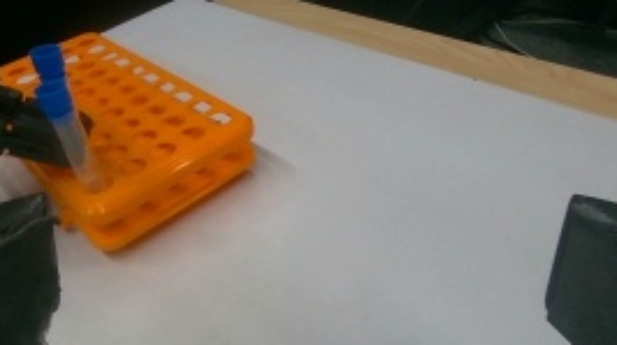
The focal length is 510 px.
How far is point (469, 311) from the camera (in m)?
0.252
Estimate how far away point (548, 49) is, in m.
1.638
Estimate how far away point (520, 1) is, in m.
1.893
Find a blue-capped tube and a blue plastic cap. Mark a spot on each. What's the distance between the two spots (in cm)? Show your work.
Blue-capped tube: pixel (54, 98), depth ~ 24.4 cm
Blue plastic cap: pixel (54, 63), depth ~ 25.8 cm
Gap across the image ~ 2.1 cm
Depth gap = 25.8 - 24.4 = 1.4 cm
Total distance = sqrt(gap across the image**2 + depth gap**2) = sqrt(2.1**2 + 1.4**2) = 2.5 cm
